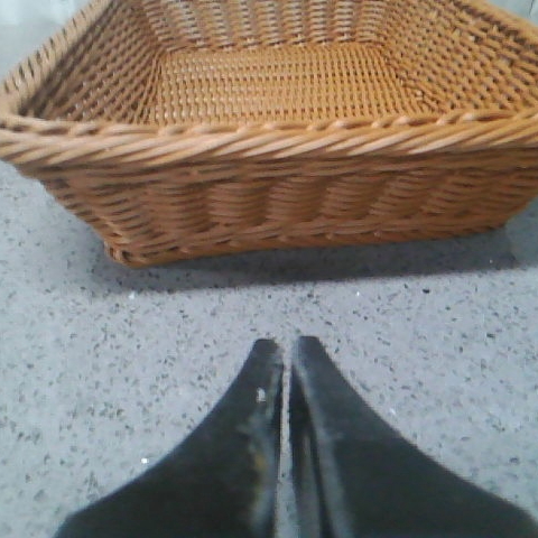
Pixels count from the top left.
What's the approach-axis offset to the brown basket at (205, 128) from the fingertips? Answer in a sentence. Projected onto the approach axis, the distance from the fingertips to the brown basket at (205, 128) comes to 8.1 cm.
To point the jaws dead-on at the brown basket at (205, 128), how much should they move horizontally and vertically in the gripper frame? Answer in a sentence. The in-plane displacement from the gripper axis to the brown basket at (205, 128) amounts to 2.3 cm left and 4.5 cm up.
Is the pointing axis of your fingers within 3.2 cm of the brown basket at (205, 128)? no
